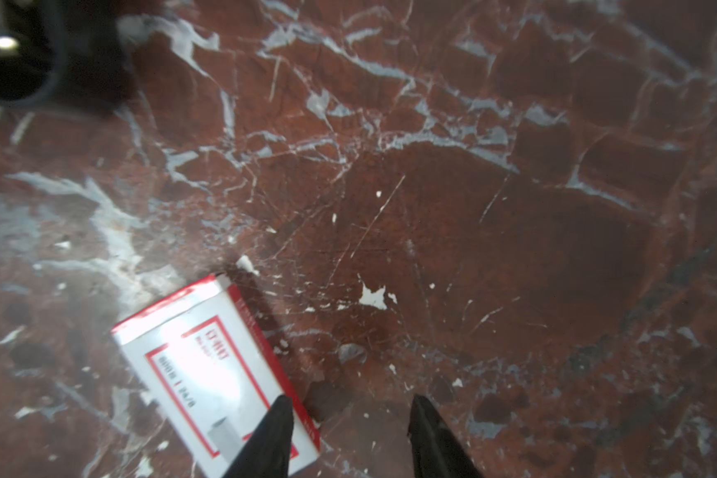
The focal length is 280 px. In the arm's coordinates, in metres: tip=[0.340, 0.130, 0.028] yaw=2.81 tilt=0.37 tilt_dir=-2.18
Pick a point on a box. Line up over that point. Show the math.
Box: pixel (194, 346)
Where the gripper would land: (340, 378)
Offset right in the image ≈ -0.050 m
Offset up in the image ≈ 0.020 m
Image right, in the arm's axes = (cos(yaw), sin(yaw)) = (cos(2.81), sin(2.81)) = (-0.946, 0.326)
Image up, in the arm's axes = (-sin(yaw), cos(yaw)) = (-0.326, -0.946)
Move = offset right × image right + offset up × image up = -0.050 × (-0.946, 0.326) + 0.020 × (-0.326, -0.946) = (0.041, -0.035) m
New position = tip + move = (0.340, 0.130) + (0.041, -0.035) = (0.381, 0.095) m
Distance to move = √(0.041² + (-0.035)²) = 0.054 m
Lined up to begin with (within 0.02 m)? 0.054 ≥ 0.02, so no
